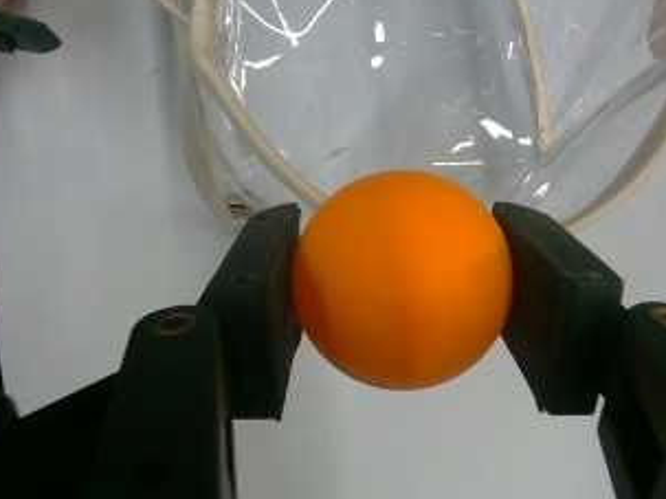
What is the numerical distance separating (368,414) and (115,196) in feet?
0.750

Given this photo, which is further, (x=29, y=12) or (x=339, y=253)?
(x=29, y=12)

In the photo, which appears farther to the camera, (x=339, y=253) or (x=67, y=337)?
(x=67, y=337)

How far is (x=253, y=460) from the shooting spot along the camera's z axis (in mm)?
325

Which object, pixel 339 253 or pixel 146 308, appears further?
pixel 146 308

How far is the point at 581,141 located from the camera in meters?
0.332

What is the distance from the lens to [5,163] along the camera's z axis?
13.35 inches

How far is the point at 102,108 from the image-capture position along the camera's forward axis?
340 millimetres

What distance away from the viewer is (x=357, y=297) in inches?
3.38

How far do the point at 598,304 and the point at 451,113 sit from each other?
28.5 cm

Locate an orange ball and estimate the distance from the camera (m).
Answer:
(403, 278), 0.084 m

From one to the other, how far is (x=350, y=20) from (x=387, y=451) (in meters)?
0.302

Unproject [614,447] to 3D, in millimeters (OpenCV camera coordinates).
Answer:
(43, 30, 70)

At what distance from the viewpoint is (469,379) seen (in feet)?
1.066

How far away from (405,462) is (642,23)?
35.6 cm

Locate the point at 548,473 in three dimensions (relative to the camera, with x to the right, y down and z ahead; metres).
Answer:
(0.149, 0.156, 0.320)

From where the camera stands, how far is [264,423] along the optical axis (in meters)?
0.326

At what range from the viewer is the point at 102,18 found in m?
0.344
